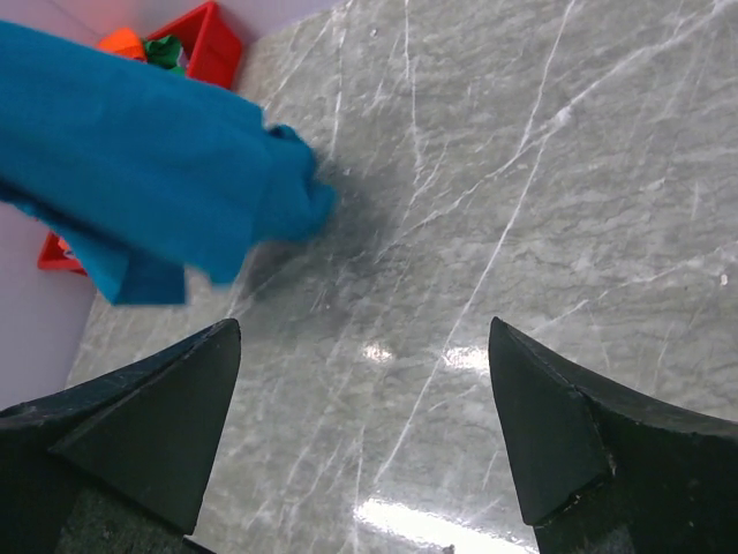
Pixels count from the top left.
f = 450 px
Q1. What's the lateral misalignment of the cloth at column 150, row 166 relative to the jaws, in inches?
A1. left by 6.5 in

